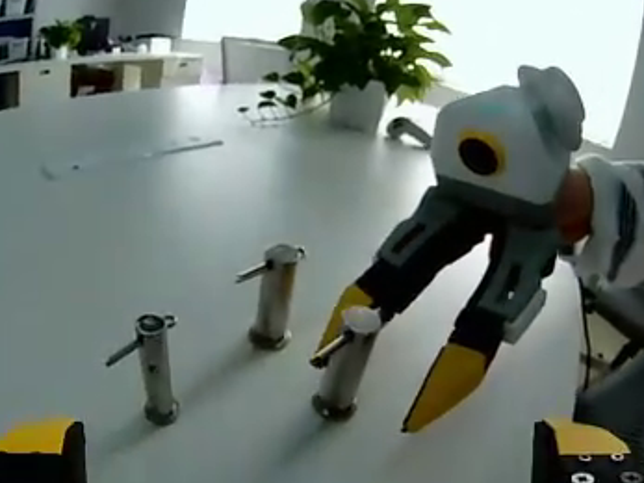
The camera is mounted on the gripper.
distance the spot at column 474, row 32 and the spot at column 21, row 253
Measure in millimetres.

Approximately 2643 mm.

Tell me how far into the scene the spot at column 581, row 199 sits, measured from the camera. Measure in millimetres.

It's 216 mm away.

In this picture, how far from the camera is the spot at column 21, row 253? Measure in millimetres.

The depth is 263 mm.

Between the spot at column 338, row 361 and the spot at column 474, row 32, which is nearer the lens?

It looks like the spot at column 338, row 361 is nearer.

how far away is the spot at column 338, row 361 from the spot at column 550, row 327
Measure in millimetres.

Somewhere around 248 mm.

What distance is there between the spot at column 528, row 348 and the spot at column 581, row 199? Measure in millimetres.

Somewhere around 135 mm.

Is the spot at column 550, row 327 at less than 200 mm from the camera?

no

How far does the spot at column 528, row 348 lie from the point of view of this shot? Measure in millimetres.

The camera is 286 mm from the spot at column 528, row 348.

